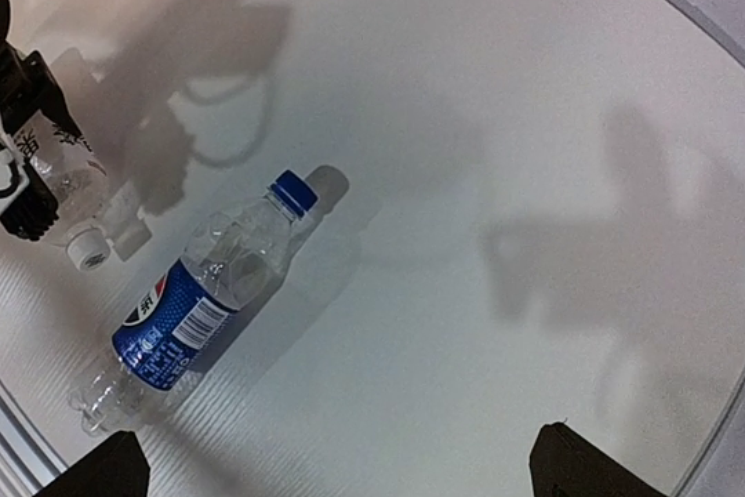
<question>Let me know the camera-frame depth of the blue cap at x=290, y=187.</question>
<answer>The distance from the camera to the blue cap at x=290, y=187 is 310 mm.</answer>
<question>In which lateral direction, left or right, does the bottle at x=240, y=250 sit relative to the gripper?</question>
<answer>Measured against the claw, the bottle at x=240, y=250 lies left.</answer>
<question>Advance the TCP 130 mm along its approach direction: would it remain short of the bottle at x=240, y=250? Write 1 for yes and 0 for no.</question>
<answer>1</answer>
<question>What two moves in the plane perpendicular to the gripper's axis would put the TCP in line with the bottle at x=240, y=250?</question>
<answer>The in-plane displacement from the gripper axis to the bottle at x=240, y=250 amounts to 63 mm to the left and 65 mm down.</answer>
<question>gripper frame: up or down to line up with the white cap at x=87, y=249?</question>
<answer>In the gripper's frame, pointing straight at the white cap at x=87, y=249 requires the gripper to move down.</answer>
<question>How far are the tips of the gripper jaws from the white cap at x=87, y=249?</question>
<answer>The gap between the jaw tips and the white cap at x=87, y=249 is about 294 mm.</answer>
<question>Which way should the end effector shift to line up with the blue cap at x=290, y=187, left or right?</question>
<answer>With the gripper as reference, the blue cap at x=290, y=187 sits to the left.</answer>
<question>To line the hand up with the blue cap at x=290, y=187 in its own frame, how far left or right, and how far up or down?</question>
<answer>The sideways and vertical offset from the gripper's axis to the blue cap at x=290, y=187 is 28 mm to the left and 23 mm down.</answer>
